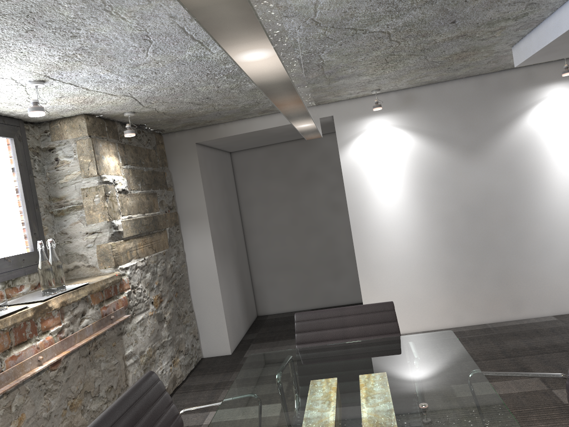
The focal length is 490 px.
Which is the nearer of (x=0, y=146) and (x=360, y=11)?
(x=360, y=11)

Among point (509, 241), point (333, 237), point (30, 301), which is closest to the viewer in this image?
point (30, 301)

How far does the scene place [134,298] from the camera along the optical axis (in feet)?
11.4

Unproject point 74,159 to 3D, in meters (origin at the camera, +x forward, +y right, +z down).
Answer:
(3.28, -1.40, -0.36)

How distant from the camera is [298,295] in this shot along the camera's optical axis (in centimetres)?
592

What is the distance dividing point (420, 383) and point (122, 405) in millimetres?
980

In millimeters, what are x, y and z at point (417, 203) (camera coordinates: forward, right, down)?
(4351, 1175, -86)

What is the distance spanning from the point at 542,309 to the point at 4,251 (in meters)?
4.15

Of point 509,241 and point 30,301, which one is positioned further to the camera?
point 509,241

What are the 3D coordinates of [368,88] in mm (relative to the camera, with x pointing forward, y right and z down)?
(3997, 683, -1016)

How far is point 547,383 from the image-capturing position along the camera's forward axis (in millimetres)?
3027

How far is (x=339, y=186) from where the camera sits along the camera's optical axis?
5783mm

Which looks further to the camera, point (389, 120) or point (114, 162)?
point (389, 120)

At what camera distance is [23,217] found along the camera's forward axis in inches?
120

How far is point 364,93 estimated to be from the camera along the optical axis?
13.8 feet

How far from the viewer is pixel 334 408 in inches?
61.6

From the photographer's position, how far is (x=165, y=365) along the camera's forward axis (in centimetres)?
379

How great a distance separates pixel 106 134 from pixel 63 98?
68 centimetres

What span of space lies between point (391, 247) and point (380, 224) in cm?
23

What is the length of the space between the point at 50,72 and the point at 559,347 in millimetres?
3703

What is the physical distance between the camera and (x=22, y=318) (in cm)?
229

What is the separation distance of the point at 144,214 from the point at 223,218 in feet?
4.37

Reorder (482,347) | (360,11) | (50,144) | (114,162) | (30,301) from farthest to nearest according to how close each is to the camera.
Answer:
(482,347), (114,162), (50,144), (30,301), (360,11)
